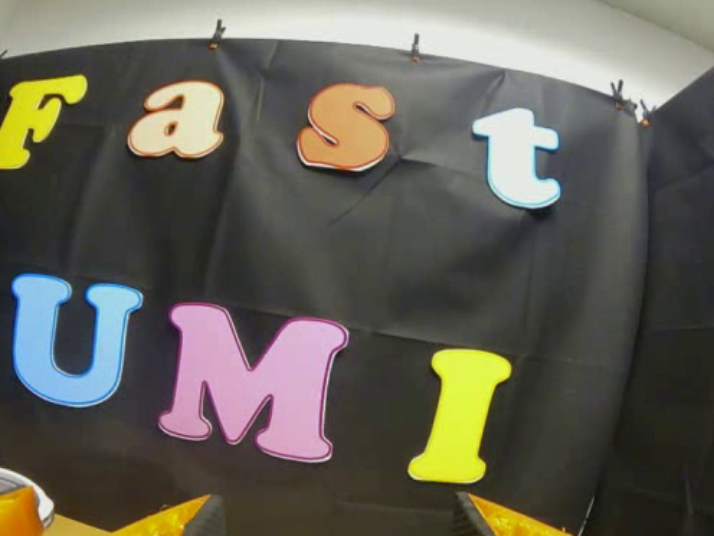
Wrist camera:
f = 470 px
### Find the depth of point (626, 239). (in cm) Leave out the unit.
77.9

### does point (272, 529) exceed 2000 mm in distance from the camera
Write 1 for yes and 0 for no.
0

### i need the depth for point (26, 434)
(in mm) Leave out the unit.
688

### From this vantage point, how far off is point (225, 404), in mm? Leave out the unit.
709

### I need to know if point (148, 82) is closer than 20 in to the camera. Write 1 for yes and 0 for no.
0

